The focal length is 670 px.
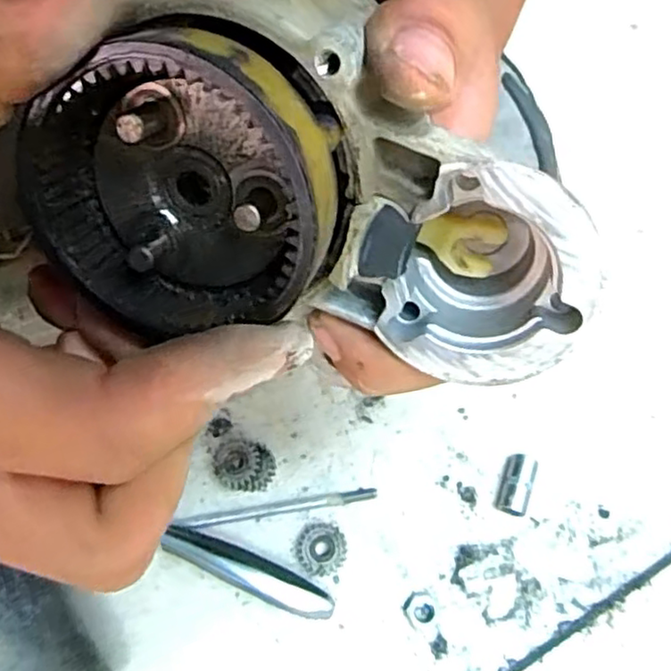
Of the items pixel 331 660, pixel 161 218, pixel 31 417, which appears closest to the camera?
pixel 31 417

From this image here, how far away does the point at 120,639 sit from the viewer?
27.6 cm

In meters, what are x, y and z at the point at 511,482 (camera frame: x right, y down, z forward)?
(0.077, 0.064, 0.290)

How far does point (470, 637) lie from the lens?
0.27 m

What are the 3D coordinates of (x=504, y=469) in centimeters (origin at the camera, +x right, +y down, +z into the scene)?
(7.6, 6.0, 29.9)

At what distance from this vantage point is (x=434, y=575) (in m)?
0.28

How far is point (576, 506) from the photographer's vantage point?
0.29 metres

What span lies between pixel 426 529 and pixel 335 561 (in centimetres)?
4.3

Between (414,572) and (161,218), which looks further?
(414,572)

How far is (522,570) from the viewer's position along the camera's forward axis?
28.3 centimetres

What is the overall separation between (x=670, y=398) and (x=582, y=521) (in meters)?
0.08

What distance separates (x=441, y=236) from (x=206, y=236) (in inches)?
2.07

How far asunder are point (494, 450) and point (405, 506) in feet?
0.16

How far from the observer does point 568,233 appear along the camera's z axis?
0.13 m

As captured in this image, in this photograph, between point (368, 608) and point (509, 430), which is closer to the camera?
point (368, 608)

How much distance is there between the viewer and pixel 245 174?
0.424ft

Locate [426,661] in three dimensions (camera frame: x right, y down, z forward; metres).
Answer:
(0.037, 0.132, 0.270)

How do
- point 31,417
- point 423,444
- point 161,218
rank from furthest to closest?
point 423,444
point 161,218
point 31,417

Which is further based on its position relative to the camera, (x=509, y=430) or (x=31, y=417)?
(x=509, y=430)

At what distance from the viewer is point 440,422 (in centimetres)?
31.1

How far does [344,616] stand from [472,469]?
8.4 centimetres

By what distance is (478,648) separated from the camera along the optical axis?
0.27m

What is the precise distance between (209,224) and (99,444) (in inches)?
2.03
